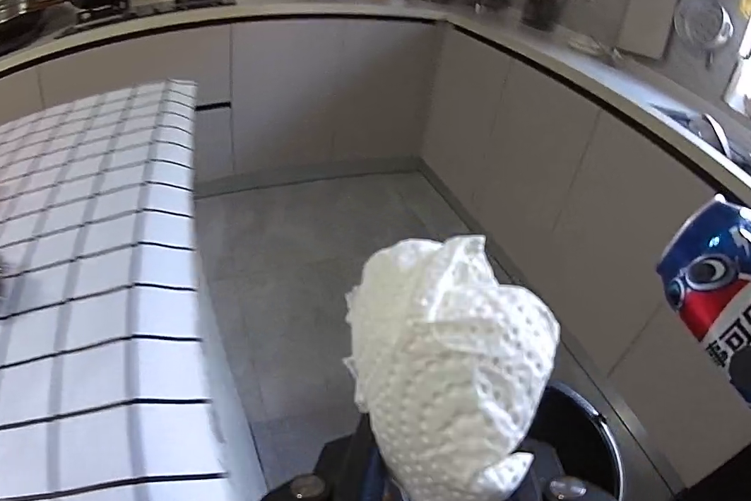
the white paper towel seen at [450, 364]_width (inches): 1.8
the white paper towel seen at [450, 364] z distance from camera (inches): 3.2
